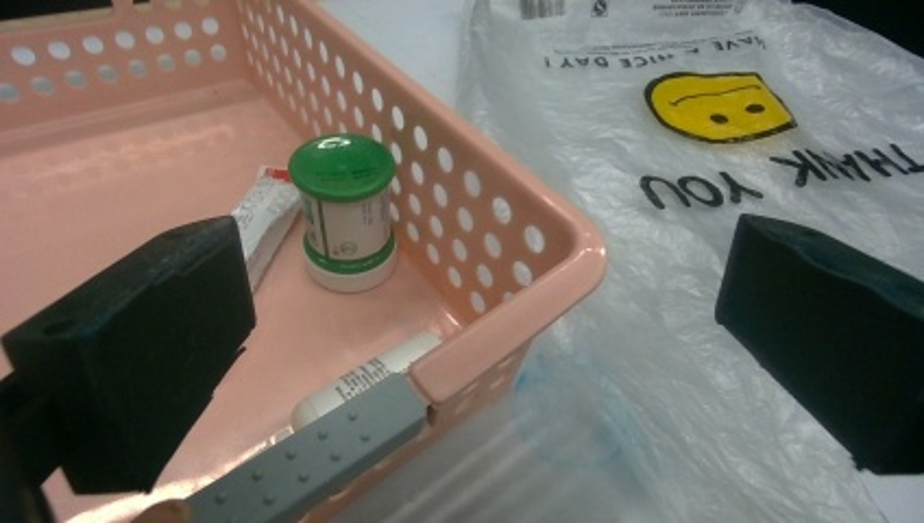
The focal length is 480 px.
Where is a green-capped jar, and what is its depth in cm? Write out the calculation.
Location: (341, 166)
Edge pixels: (336, 136), (365, 288)
Apparent size = sqrt((365 - 336)^2 + (288 - 136)^2) = 155 px
True size: about 6.3 cm
Distance = focal length * true size / apparent size = 480 * 6.3 / 155 = 19.5 cm
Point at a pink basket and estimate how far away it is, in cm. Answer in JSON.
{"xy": [168, 92], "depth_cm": 28.3}
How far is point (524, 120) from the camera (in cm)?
30.7
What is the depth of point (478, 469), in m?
0.165
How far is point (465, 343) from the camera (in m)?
0.102
